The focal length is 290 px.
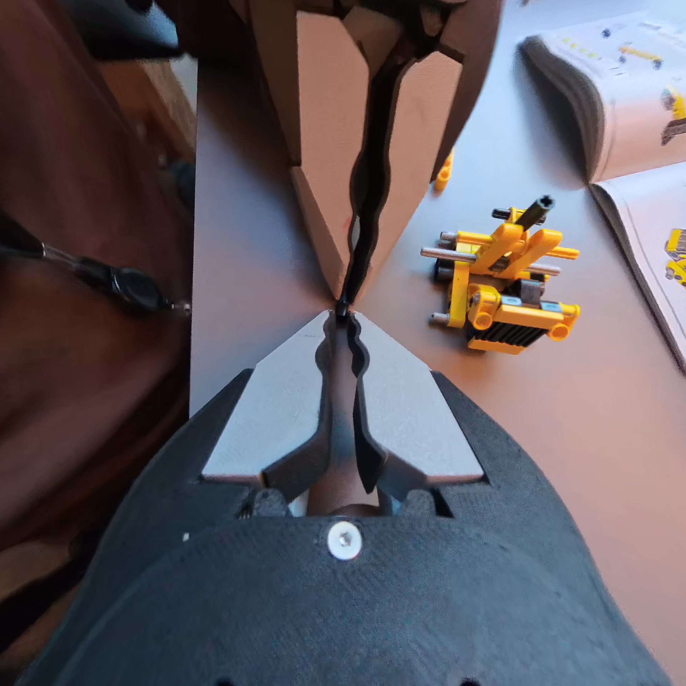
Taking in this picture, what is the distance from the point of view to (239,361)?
0.15 m

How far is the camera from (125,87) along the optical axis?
752mm

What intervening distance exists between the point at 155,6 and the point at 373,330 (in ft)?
1.24

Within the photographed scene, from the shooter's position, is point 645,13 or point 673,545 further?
point 645,13

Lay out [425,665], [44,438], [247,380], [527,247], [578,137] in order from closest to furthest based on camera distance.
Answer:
[425,665]
[247,380]
[527,247]
[44,438]
[578,137]

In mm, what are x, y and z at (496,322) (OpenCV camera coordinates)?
(65, -9, 123)

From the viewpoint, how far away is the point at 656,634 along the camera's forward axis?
0.406ft

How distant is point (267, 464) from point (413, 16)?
0.15 meters

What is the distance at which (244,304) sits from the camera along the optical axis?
15.6 cm

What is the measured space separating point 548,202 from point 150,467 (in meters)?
0.16

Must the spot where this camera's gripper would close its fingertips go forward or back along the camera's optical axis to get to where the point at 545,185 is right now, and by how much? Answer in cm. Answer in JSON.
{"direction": "forward", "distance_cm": 2.1}

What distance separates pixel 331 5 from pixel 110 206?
0.18 metres

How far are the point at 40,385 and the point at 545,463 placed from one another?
0.26m

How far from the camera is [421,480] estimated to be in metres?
0.06

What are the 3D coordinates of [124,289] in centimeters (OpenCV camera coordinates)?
(-13.6, -3.3, 17.9)

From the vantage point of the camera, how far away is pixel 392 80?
0.11 m

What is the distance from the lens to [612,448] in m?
0.14

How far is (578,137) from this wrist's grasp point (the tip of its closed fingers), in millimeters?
191

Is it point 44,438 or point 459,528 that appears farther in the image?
point 44,438

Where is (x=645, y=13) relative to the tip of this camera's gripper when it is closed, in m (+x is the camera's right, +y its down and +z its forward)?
(0.214, -0.218, 0.050)

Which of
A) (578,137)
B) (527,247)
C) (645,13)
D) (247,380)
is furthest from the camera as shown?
(645,13)

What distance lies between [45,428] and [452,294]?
231 mm

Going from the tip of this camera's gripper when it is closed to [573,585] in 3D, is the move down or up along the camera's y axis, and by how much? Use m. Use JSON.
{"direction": "down", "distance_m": 0.055}

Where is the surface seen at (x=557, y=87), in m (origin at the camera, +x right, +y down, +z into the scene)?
(0.142, -0.168, 0.190)

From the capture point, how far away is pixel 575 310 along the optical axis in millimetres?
117

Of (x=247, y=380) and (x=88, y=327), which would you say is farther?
(x=88, y=327)

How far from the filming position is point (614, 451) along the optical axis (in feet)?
0.46
